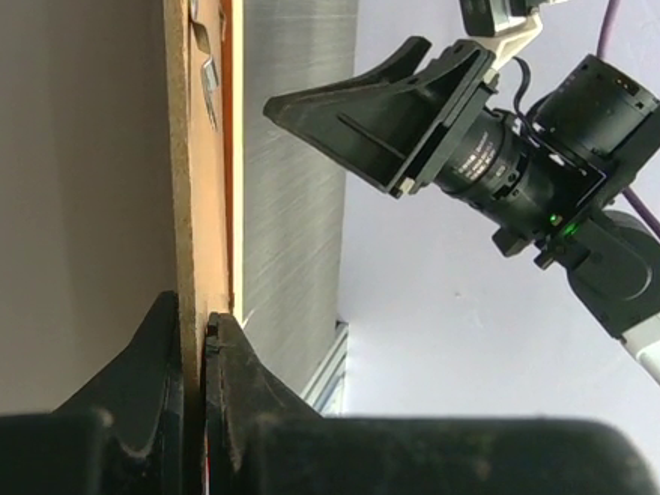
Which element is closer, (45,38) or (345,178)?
(45,38)

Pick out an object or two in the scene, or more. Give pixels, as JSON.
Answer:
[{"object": "board", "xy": [193, 106]}]

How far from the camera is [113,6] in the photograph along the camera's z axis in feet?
0.92

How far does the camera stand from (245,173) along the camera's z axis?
46.2cm

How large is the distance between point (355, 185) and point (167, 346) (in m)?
0.70

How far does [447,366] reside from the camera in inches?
33.68

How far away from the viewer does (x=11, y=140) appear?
230 millimetres

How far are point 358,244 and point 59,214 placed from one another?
0.58 m

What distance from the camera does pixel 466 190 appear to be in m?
0.45

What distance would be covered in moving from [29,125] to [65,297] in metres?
0.08

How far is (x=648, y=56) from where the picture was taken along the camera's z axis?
2.250 feet

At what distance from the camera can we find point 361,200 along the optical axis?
80.7 centimetres

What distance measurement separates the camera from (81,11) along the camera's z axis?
26.0cm

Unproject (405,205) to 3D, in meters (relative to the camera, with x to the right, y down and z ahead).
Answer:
(0.085, -0.050, 0.796)

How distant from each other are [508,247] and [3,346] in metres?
0.35

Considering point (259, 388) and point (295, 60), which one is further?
point (295, 60)

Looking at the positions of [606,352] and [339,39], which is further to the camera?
[606,352]

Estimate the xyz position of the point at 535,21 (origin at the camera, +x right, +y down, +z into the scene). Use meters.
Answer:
(0.127, -0.142, 0.433)
